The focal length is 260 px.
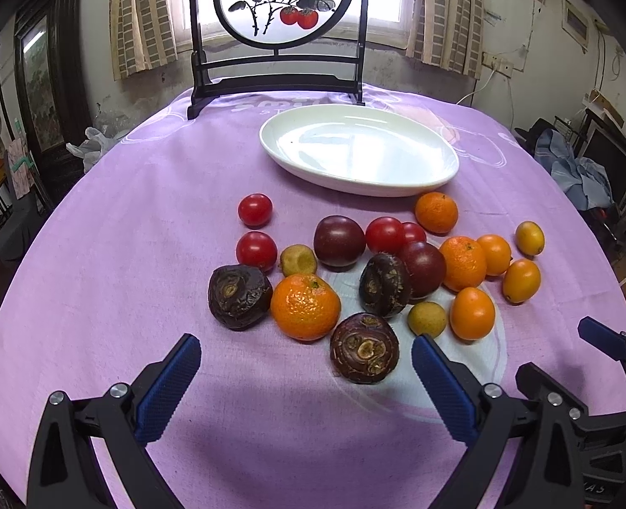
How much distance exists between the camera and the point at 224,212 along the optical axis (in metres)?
0.235

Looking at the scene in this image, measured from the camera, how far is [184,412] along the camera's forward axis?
0.122 metres

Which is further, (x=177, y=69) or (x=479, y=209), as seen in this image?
(x=177, y=69)

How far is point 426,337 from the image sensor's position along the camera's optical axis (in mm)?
101

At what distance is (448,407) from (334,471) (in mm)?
84

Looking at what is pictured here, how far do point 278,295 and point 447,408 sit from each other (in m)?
0.109

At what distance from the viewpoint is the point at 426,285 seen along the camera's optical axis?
0.545 ft

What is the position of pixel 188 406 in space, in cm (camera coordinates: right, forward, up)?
(-7.6, 12.4, -9.3)

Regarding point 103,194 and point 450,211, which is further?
point 103,194

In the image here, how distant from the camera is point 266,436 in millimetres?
118

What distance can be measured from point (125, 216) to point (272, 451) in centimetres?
26.8

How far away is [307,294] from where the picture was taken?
0.147 meters

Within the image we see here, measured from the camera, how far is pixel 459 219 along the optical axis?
0.817 ft

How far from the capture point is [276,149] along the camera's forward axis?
29.4cm

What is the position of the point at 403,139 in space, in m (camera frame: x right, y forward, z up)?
(0.140, 0.351, 0.178)

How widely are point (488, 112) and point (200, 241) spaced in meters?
1.400

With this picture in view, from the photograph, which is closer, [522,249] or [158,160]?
[522,249]

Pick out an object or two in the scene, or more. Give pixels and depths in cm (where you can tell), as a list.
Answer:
- round painted panel (282,14)
- empty white oval dish (414,183): 21.7 cm
